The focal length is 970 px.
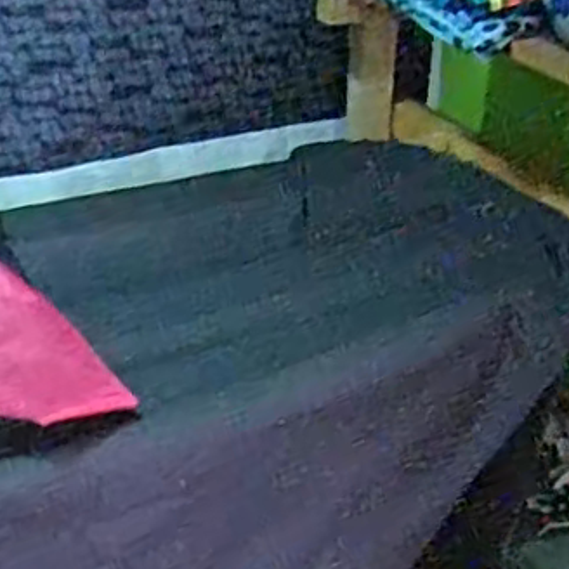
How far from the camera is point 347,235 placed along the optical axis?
4.036ft

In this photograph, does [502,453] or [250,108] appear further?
[250,108]

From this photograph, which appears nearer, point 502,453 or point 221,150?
point 502,453

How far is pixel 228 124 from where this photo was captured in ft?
4.69

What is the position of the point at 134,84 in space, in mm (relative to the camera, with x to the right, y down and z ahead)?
(-198, -262, 1326)

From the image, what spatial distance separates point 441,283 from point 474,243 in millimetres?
60

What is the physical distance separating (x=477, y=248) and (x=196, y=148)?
1.529 feet

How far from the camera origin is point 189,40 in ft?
4.42

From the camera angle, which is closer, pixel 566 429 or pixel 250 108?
pixel 566 429

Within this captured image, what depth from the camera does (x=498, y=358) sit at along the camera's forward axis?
112.0 cm

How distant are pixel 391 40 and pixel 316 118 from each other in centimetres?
15.5

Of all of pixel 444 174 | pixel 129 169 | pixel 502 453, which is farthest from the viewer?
pixel 129 169

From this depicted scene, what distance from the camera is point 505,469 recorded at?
43.85 inches

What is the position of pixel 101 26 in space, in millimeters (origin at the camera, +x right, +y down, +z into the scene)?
(-231, -323, 1277)

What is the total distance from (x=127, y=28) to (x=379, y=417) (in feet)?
1.95

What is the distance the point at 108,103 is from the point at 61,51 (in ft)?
0.29

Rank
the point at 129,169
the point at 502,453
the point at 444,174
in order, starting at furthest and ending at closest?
the point at 129,169, the point at 444,174, the point at 502,453

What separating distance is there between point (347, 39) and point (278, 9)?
10.5 centimetres

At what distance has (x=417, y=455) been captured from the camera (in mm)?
1154

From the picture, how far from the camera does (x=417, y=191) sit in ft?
3.98

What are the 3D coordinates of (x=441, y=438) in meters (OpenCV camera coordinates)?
(0.188, 0.183, 1.141)

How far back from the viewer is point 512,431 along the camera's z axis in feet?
3.67

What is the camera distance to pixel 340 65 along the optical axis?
1432mm
